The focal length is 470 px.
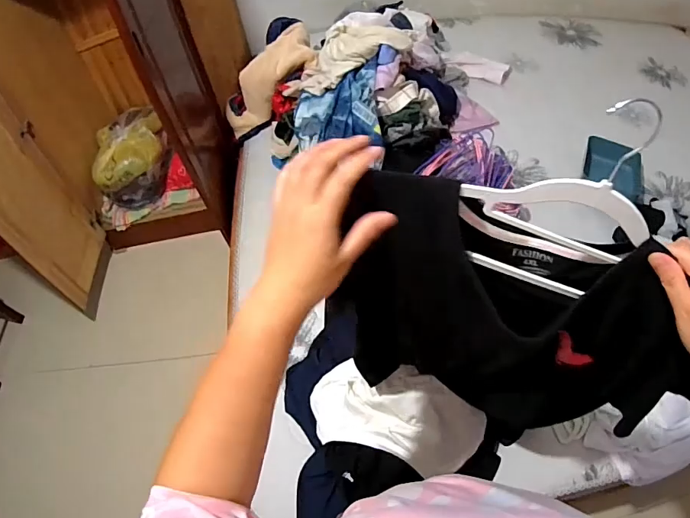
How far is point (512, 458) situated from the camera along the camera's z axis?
2.878 ft

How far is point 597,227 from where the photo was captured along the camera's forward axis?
1157 millimetres

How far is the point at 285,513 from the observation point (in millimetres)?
889

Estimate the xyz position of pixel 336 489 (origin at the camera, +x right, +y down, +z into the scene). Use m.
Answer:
(-0.029, 0.465, 0.874)

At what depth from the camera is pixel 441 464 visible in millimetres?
837

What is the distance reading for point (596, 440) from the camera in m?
0.858

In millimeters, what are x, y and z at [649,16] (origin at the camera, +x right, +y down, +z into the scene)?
(1401, -1209, 1682)

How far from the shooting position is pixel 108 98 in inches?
74.04

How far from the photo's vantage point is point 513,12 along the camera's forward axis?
5.725 feet

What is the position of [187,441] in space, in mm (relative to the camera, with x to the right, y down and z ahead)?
(-144, 157, 376)

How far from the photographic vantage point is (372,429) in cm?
87.0

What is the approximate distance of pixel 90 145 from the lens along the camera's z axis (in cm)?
184.9

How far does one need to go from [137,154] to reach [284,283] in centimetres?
164.9

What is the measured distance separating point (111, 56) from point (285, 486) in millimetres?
1921
